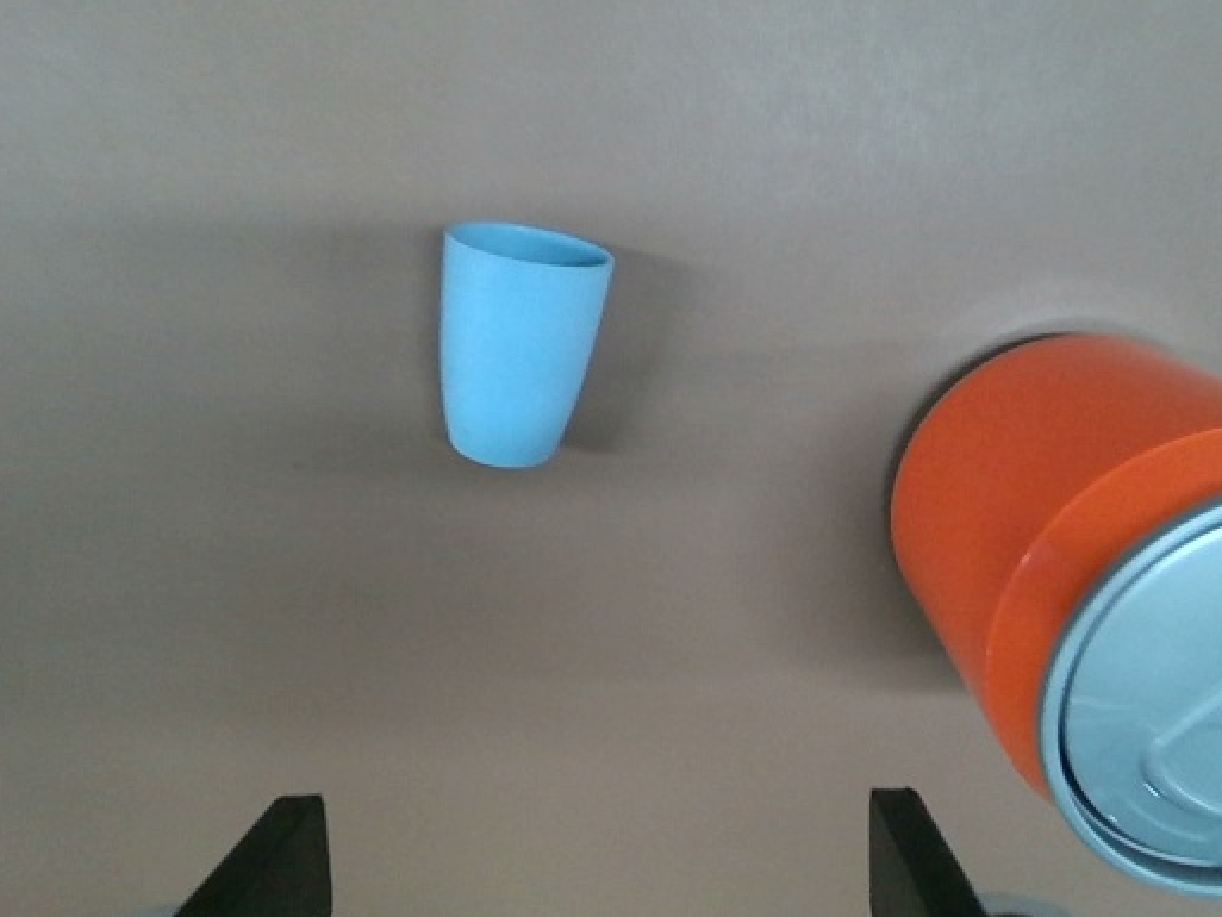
Query: Length of the light-blue cup? Answer in inches.
Result: 4.7 inches.
Query: Could you tell me how far apart the light-blue cup at (525, 289) and the orange can at (1161, 568) really are? Answer in inches.
Result: 10.8 inches.
Query: Depth check: which is nearer the camera, the orange can or the light-blue cup?
Result: The orange can.
Query: Quick check: the light-blue cup wider than 6 inches?
Result: No.
